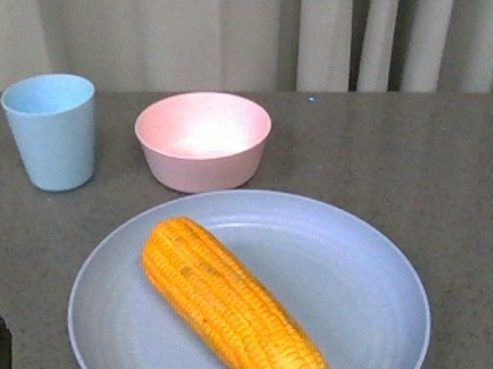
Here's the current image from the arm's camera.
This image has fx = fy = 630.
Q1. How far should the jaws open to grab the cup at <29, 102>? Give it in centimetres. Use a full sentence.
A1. The width of the cup at <29, 102> is 6.6 centimetres.

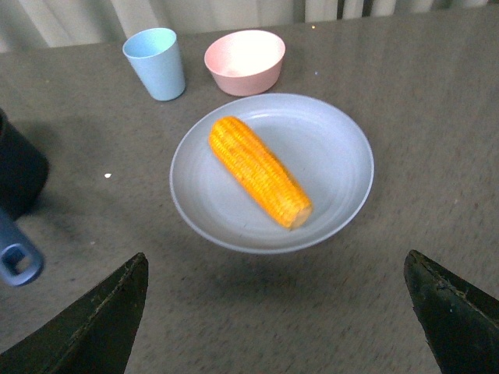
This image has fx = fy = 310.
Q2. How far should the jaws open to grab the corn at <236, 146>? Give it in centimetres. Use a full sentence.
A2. The width of the corn at <236, 146> is 4.5 centimetres.

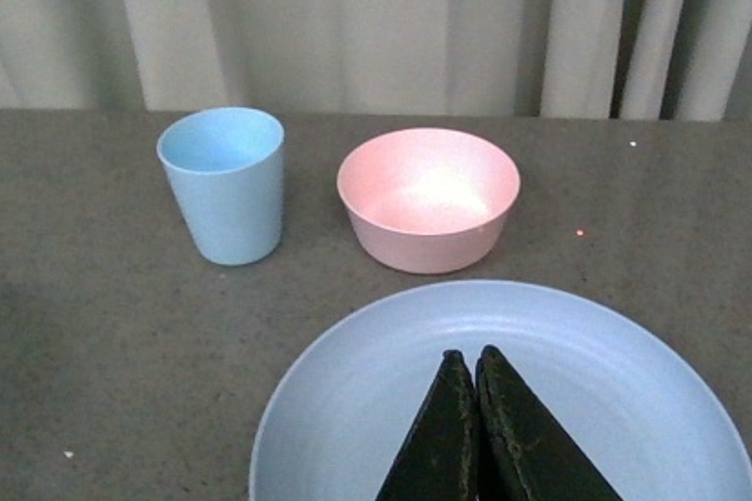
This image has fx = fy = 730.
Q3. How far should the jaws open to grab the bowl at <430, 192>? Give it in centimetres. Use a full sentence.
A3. The width of the bowl at <430, 192> is 11.2 centimetres.

